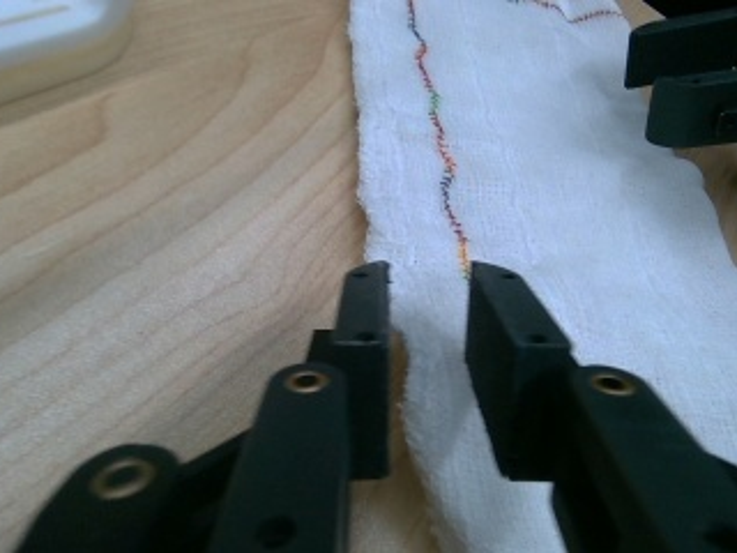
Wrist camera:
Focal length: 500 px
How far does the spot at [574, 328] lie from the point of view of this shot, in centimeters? about 13.4 cm
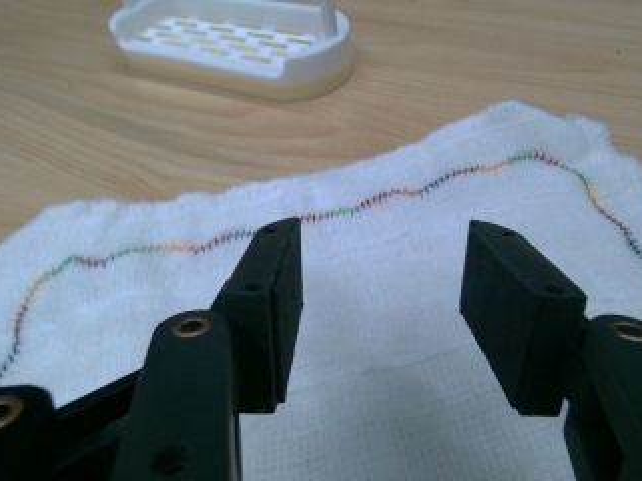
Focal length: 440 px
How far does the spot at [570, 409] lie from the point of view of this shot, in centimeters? about 6.8 cm
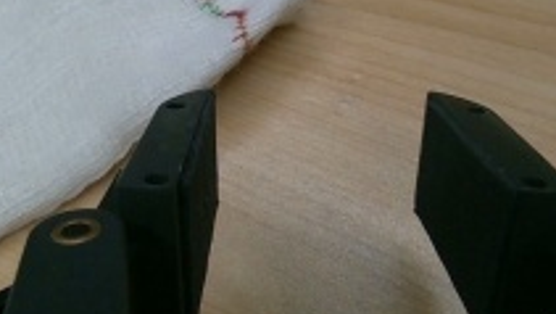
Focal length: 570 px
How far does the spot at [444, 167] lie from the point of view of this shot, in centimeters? about 8.9 cm
